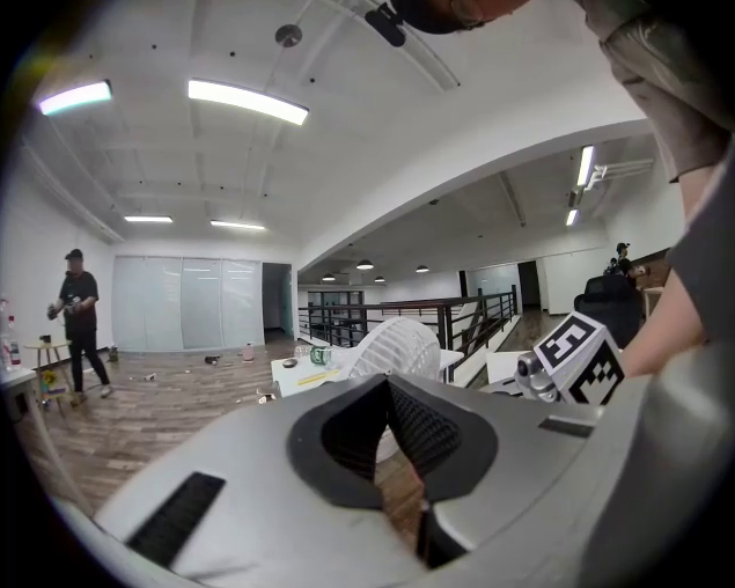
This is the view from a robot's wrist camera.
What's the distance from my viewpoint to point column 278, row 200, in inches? 144.4 in
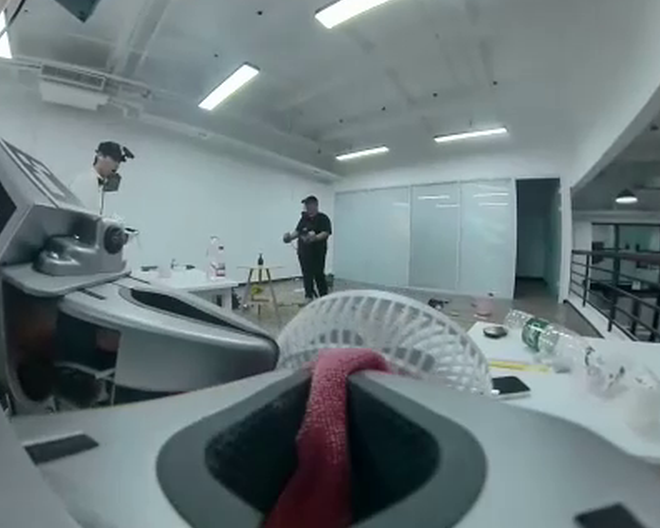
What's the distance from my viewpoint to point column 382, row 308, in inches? 5.4 in
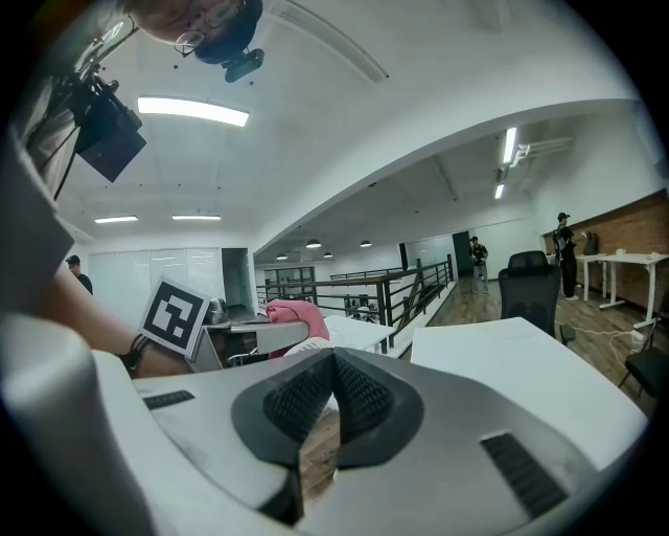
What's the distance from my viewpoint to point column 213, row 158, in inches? 89.4 in
